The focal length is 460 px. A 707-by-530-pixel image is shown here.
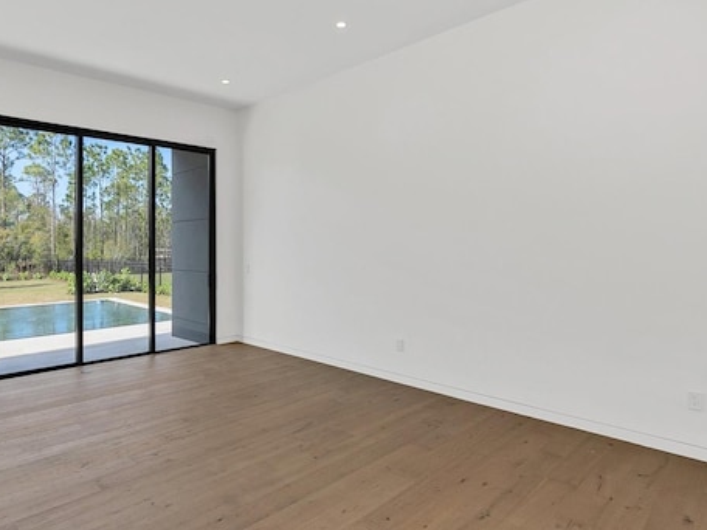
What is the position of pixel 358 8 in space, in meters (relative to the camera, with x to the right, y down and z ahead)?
(0.03, -2.03, 3.51)

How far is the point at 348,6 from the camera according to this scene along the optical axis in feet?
11.4

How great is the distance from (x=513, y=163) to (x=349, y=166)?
5.72 ft

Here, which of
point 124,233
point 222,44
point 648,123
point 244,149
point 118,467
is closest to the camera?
point 118,467

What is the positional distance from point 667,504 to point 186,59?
4.88 m

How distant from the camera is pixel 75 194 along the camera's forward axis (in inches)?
183

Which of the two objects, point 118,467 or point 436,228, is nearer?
point 118,467

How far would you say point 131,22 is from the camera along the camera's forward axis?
347 cm

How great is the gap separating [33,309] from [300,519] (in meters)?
3.83

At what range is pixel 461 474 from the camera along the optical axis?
108 inches

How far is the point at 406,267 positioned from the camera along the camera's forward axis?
4.41m

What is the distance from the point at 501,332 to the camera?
3.85 metres

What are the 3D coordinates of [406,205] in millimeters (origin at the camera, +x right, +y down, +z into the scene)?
(490, -579, 4397)

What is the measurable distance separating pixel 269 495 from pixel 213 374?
2.38 metres

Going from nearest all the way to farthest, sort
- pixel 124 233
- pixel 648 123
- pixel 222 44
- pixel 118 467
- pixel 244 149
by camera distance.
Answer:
pixel 118 467 → pixel 648 123 → pixel 222 44 → pixel 124 233 → pixel 244 149

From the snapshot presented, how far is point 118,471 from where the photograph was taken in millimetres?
2567

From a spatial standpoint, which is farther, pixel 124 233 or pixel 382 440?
pixel 124 233

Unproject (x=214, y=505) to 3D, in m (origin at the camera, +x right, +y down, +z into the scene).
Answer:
(-0.71, 1.21, 2.30)

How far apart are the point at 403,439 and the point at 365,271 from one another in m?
1.93

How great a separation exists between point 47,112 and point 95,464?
11.9ft

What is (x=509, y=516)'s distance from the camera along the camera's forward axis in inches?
93.3

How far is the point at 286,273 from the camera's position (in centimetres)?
559

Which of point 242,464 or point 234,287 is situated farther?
point 234,287
